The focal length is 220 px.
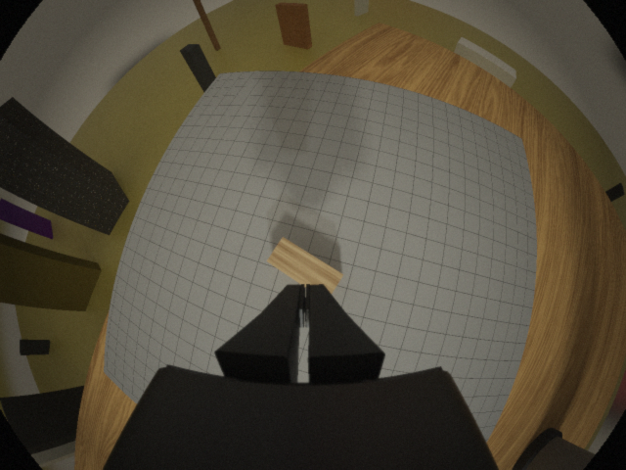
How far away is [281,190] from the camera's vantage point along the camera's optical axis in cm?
18.8

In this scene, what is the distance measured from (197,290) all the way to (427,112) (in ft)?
0.97

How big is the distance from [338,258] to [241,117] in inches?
7.32

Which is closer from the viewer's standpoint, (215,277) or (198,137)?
(215,277)

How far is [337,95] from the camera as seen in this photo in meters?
0.21

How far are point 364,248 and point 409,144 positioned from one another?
0.11 m

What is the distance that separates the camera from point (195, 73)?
1028mm

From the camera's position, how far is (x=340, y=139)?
197 millimetres

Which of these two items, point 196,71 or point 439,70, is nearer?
point 439,70

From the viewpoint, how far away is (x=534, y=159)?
0.18 m

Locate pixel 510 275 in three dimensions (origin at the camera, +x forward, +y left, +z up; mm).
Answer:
(149, -185, -38)

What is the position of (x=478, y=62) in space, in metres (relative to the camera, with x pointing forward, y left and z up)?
(0.765, -0.979, 1.020)

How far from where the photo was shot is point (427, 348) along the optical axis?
0.14m

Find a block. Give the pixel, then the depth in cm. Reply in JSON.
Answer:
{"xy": [303, 265], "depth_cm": 15.2}

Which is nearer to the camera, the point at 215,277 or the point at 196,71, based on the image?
the point at 215,277

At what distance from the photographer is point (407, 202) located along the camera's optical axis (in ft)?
0.58

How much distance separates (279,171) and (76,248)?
8.037ft

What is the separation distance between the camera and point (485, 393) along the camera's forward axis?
0.12 m
